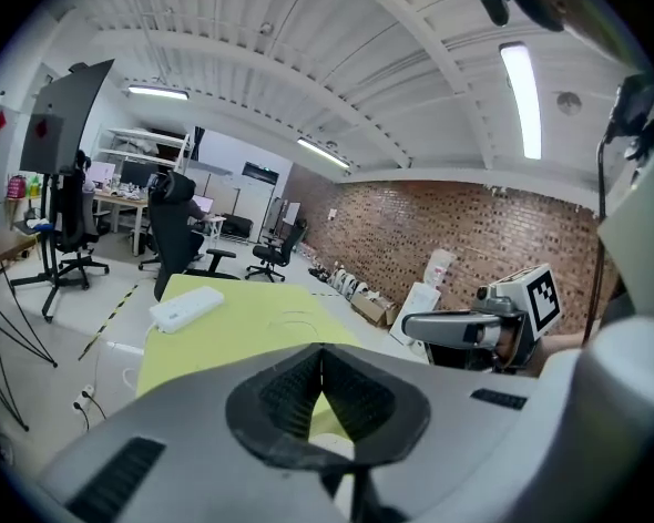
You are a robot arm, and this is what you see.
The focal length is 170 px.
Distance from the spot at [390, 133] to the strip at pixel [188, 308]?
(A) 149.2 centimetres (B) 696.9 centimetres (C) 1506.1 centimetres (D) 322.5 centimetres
D

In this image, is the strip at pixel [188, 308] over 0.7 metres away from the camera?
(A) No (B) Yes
A

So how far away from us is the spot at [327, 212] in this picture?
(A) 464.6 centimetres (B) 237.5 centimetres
A

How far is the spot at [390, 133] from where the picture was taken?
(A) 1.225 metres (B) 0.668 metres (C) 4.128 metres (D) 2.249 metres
D

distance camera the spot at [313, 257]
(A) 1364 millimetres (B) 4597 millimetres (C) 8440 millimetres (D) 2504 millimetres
B

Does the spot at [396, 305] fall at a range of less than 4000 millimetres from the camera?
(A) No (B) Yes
B

